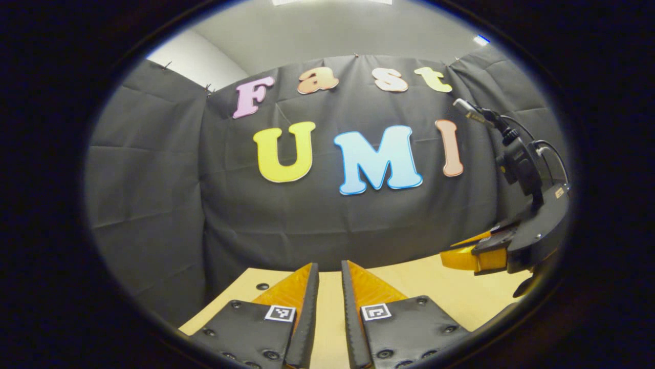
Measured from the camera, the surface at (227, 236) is 77.8 cm away.
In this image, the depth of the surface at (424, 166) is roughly 65.2 cm.
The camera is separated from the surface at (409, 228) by 67.2 cm.
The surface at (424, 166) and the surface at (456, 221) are 34.4 cm apart.
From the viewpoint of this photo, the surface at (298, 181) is 75.7 cm away.
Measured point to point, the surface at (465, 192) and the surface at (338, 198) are 63.1 cm apart.
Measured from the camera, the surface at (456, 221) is 59.4 cm away.
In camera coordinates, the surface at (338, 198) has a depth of 74.4 cm.
